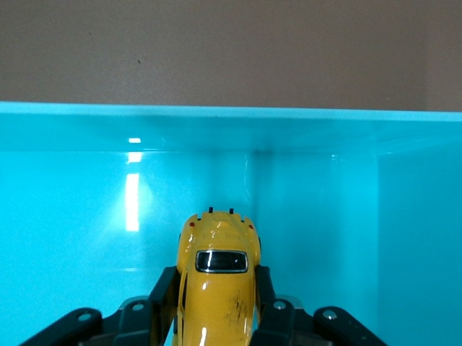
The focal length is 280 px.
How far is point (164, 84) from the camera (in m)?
0.21
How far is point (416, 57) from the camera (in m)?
0.23
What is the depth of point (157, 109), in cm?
10.9
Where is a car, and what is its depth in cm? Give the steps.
Pixel: (216, 280)
Opposite edges: (180, 275), (255, 281)
Size in the image = sqrt((255 - 180)^2 + (281 - 275)^2) = 75 px
Real size ≈ 3.9 cm
Depth = focal length * real size / size in the image = 280 * 3.9 / 75 = 14.6 cm
